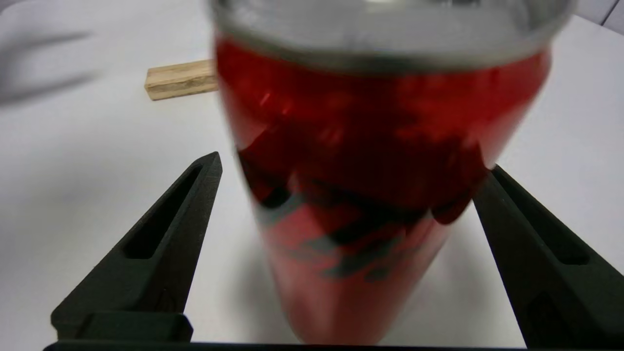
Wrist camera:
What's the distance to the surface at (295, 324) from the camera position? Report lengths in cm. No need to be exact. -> 18
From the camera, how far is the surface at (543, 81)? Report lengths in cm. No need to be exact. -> 31
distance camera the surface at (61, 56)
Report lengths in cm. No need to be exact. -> 36
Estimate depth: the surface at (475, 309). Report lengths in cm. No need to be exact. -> 18
